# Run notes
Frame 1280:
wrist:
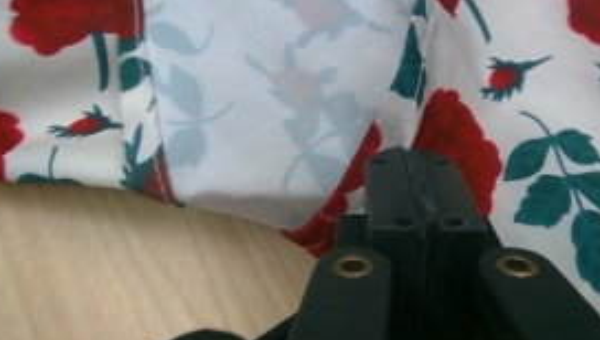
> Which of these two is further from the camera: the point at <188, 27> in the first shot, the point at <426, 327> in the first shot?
The point at <188, 27> in the first shot
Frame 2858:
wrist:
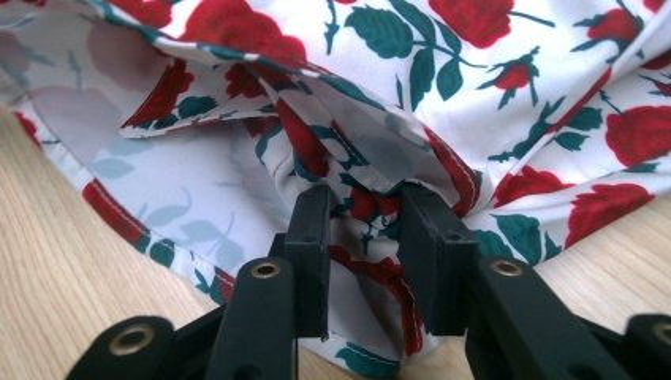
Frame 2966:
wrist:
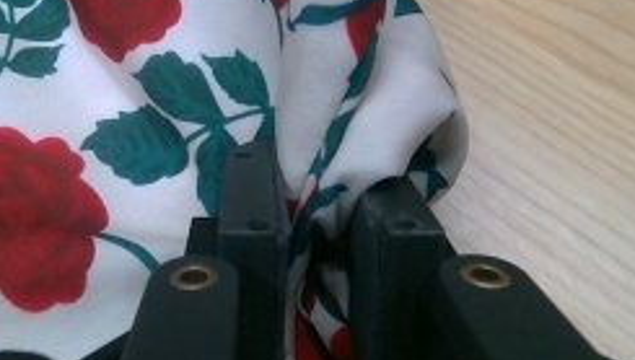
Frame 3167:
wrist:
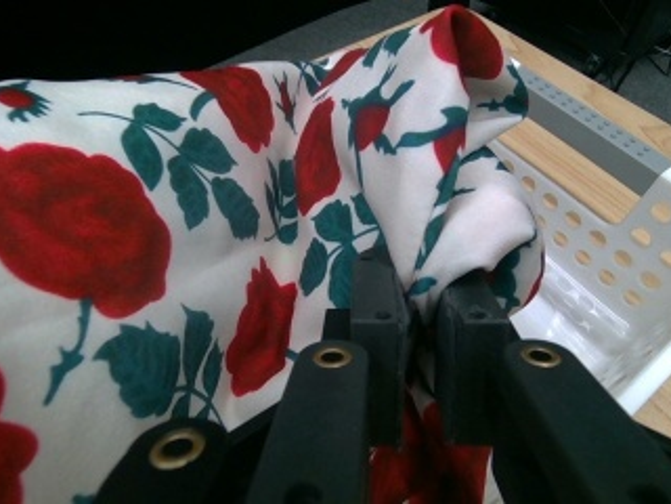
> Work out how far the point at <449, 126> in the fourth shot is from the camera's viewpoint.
8.4 centimeters
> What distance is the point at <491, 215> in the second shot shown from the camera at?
10.1 centimeters
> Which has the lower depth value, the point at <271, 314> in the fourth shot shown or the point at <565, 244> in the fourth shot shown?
The point at <271, 314> in the fourth shot shown
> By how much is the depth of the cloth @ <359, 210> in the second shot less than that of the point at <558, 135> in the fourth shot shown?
9.3 centimeters
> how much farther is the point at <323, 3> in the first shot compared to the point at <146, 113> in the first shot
2.1 centimeters
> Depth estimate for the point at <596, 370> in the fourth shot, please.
19.4 centimeters
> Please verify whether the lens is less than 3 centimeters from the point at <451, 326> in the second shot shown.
No
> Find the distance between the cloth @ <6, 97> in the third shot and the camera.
11.1 centimeters
